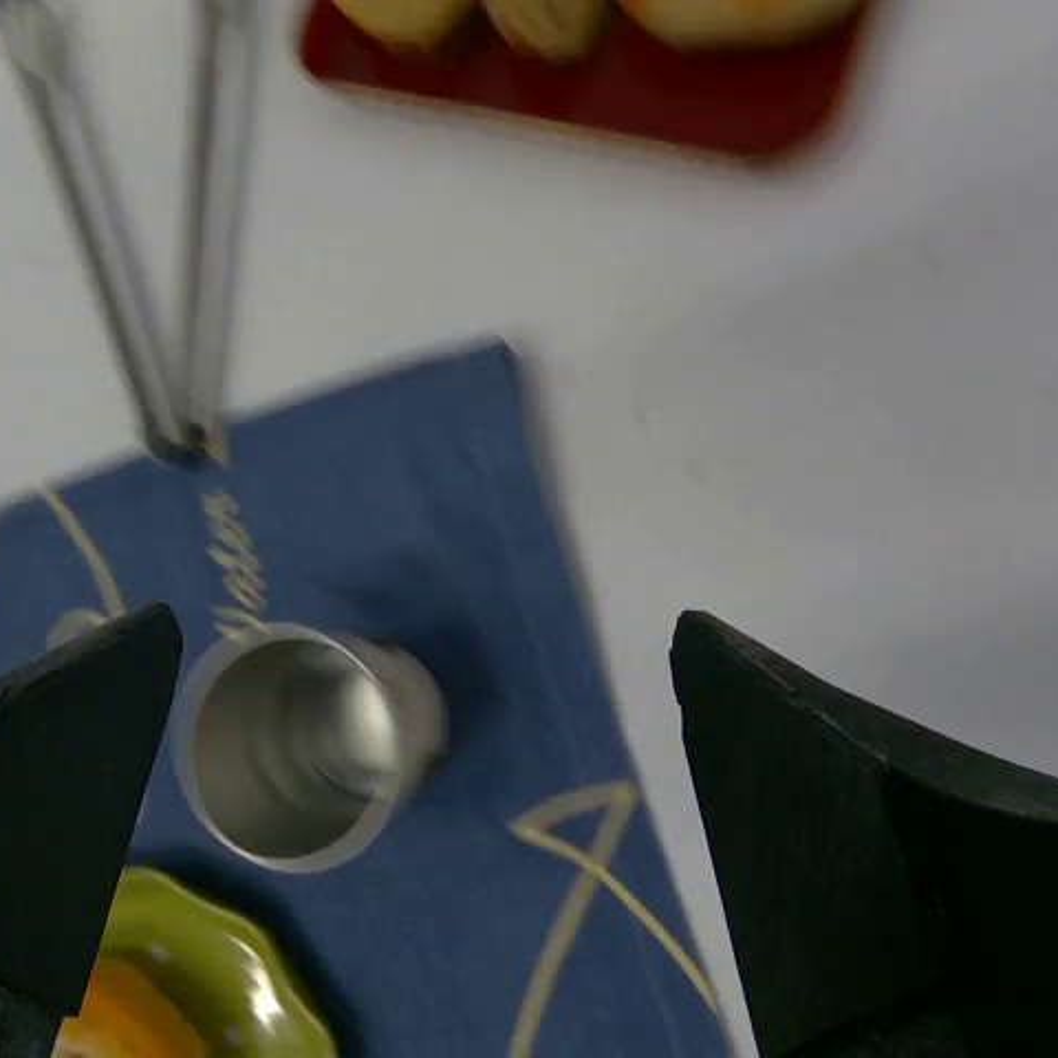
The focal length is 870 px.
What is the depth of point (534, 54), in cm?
36.0
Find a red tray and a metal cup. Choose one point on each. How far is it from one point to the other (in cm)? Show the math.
Red tray: pixel (746, 104), depth ≈ 34.4 cm
Metal cup: pixel (309, 728), depth ≈ 33.3 cm
Offset across the image ≈ 30.1 cm
Depth offset = 34.4 - 33.3 = 1.1 cm
Straight-line distance = √(offset across the image² + depth offset²) = √(30.1² + 1.1²) = 30.1 cm
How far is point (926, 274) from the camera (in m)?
0.326
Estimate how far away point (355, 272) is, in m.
0.387
